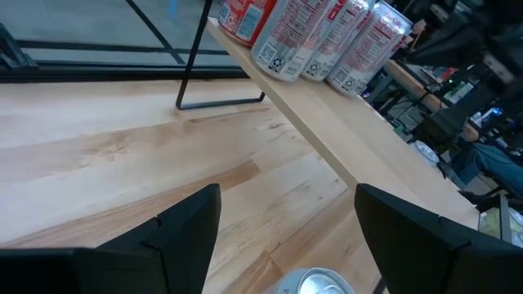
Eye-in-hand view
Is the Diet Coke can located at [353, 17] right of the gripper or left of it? I'm going with right.
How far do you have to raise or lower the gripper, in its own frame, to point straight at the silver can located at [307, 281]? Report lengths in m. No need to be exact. Move 0.09 m down.
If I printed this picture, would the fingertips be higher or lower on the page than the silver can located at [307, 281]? In the picture, the fingertips appear higher than the silver can located at [307, 281].
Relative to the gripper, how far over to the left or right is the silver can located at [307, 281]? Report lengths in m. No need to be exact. 0.02 m right, more or less.
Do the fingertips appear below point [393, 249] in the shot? No.
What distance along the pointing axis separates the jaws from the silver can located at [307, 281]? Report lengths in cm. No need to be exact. 4 cm more.
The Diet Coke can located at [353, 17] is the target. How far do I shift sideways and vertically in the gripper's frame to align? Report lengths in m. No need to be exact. Go 0.08 m right and 0.09 m up.
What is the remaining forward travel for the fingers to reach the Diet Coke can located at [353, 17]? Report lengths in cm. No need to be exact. 21 cm ahead.
